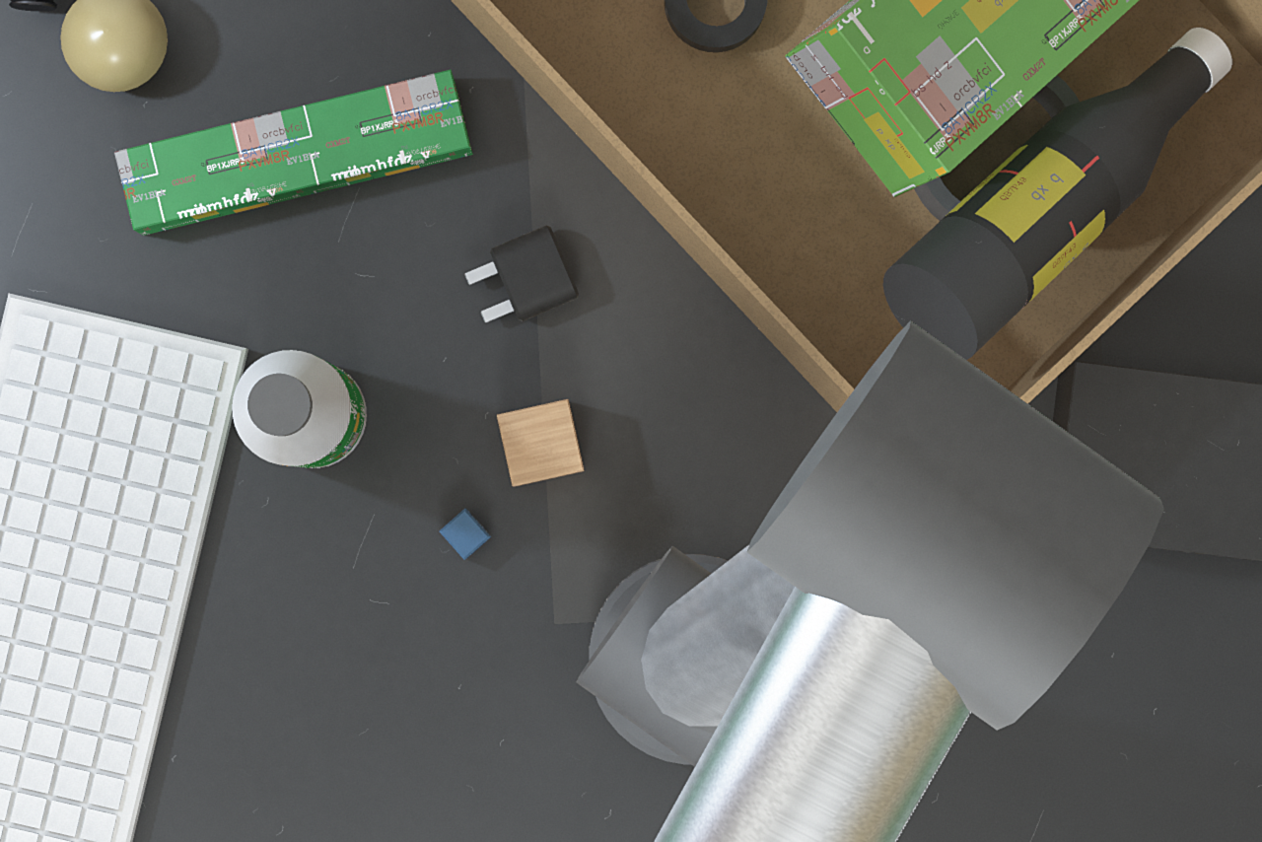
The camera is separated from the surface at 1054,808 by 161 centimetres.
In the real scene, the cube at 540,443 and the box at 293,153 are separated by 20 centimetres, point to point.
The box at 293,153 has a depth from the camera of 158 centimetres.
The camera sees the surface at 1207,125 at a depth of 162 centimetres.
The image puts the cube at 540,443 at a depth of 157 centimetres.
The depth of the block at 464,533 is 159 centimetres.
